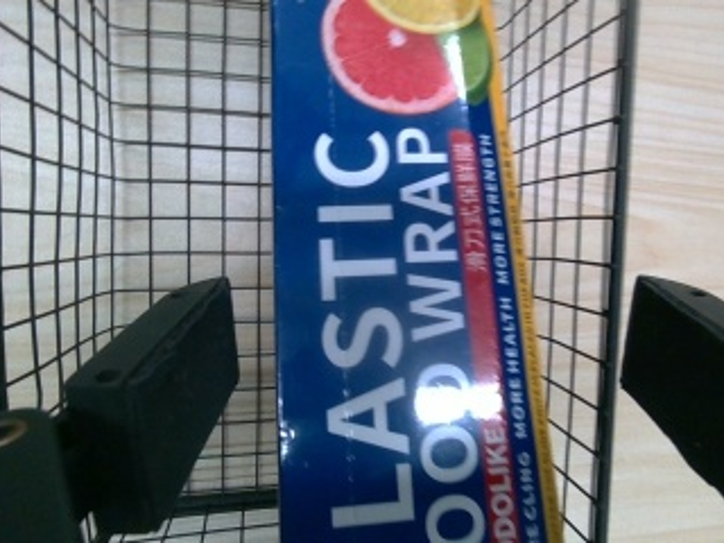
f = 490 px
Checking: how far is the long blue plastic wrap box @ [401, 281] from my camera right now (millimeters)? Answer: 87 mm
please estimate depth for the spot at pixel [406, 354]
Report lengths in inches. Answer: 3.3 in
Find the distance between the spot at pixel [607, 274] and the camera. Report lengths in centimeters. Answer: 21.5 cm
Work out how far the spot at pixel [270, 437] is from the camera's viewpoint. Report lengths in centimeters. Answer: 19.5 cm
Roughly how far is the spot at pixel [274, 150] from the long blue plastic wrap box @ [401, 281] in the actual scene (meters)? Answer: 0.033 m
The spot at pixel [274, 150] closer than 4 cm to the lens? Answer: No
